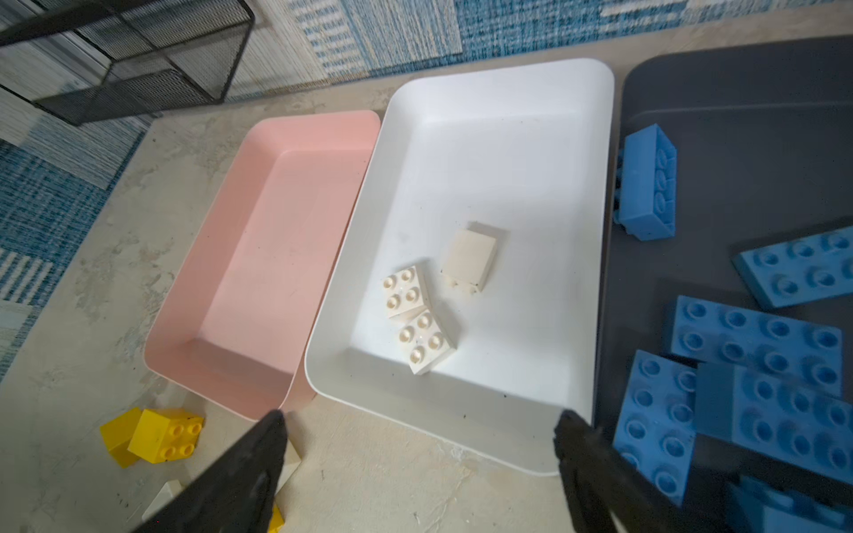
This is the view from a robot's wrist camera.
(1) Suppose the small white square brick located at 428,347 stays put and the yellow lego located at 167,431 gets nudged toward it. Seen from the camera, does the yellow lego located at 167,431 slide right or left?
Options: right | left
Solution: right
(2) To centre the yellow lego located at 167,431 in a zoomed-in view, which direction should the view window pan, left or right?
Options: right | left
Solution: left
